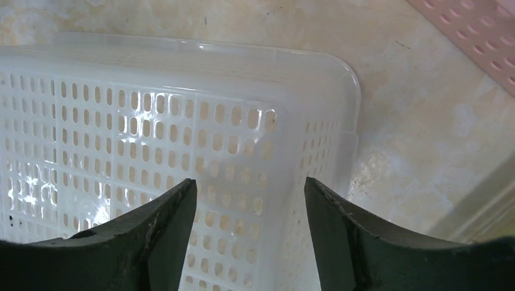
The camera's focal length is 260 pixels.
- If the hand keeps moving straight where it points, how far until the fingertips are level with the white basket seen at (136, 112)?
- 3.8 cm.
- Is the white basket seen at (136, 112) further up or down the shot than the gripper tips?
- Up.
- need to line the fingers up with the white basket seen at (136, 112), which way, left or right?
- Left.
